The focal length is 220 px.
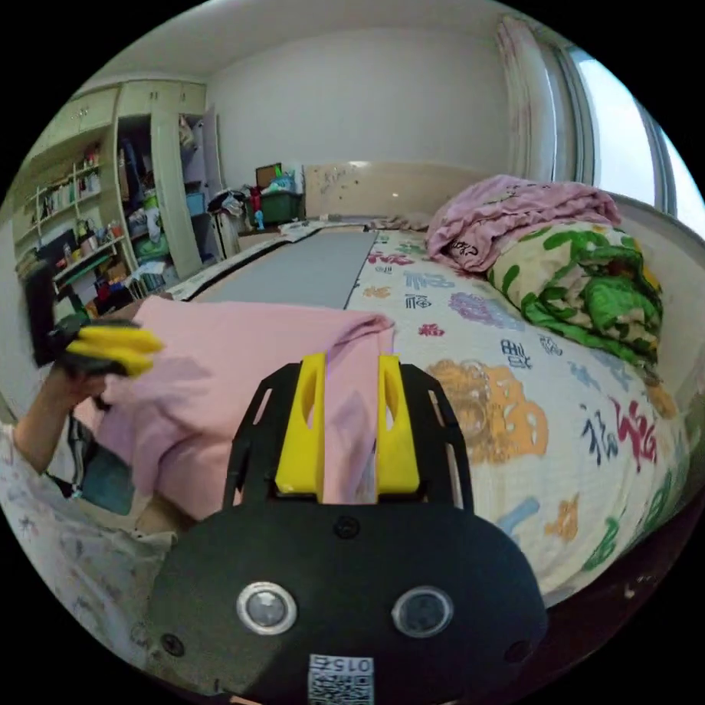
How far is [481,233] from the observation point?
0.65 m

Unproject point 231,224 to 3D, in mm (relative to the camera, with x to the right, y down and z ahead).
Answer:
(-1376, -1499, 2033)

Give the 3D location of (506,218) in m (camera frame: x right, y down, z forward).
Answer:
(0.552, -0.481, 0.580)

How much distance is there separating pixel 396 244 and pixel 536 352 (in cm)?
93.3

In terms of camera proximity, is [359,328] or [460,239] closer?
[359,328]

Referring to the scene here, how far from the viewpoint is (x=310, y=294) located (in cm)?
53.2

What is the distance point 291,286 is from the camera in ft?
1.93

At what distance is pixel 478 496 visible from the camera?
0.575 feet

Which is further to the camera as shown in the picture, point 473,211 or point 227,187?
point 227,187

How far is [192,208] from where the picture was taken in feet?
6.91

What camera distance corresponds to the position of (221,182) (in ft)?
6.92

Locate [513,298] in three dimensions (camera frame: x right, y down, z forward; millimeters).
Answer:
(455, -156, 508)

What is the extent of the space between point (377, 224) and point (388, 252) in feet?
3.05

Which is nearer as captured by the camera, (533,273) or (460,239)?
(533,273)

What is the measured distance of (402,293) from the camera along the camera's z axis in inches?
21.10

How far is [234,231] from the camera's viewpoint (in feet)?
6.89

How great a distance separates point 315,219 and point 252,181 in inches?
45.06

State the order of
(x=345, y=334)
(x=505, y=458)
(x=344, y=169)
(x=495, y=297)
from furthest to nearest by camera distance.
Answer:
(x=344, y=169) → (x=495, y=297) → (x=345, y=334) → (x=505, y=458)

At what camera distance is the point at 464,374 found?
306 mm

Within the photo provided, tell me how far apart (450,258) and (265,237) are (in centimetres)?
184.9

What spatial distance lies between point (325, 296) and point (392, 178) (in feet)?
7.23

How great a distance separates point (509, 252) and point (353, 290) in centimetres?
51.6

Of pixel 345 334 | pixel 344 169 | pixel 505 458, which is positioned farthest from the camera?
pixel 344 169
